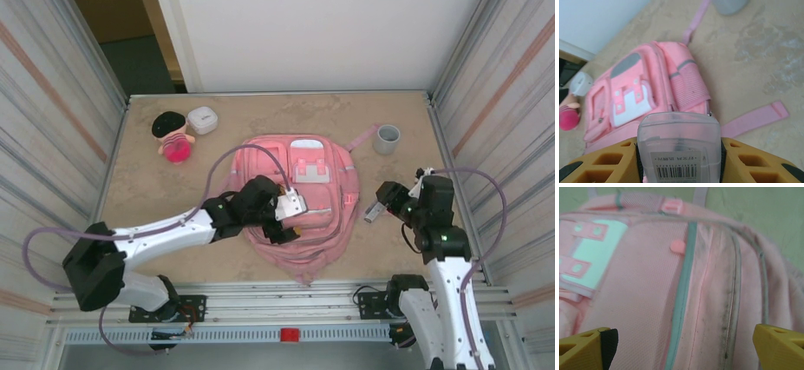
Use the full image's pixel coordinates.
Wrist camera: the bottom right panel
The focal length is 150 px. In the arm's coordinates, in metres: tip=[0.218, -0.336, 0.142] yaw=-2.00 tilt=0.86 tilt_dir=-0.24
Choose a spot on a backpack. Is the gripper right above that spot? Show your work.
Backpack: pixel (643, 282)
Going straight down, the gripper lands at: (693, 335)
Error right in the image ≈ -0.053 m
Error up in the image ≈ 0.053 m
Image right, in the arm's axes = (cos(yaw), sin(yaw)) = (cos(-2.00), sin(-2.00)) = (-0.416, -0.909)
Image up, in the arm's axes = (-sin(yaw), cos(yaw)) = (0.909, -0.416)
Move = error right · image right + error up · image up = -0.053 · (-0.416, -0.909) + 0.053 · (0.909, -0.416) = (0.070, 0.026) m
Goal = tip + move = (0.218, -0.336) + (0.070, 0.026) = (0.288, -0.310) m
Length of the move = √(0.070² + 0.026²) = 0.075 m
Lined up (within 0.02 m)? 0.075 ≥ 0.02, so no
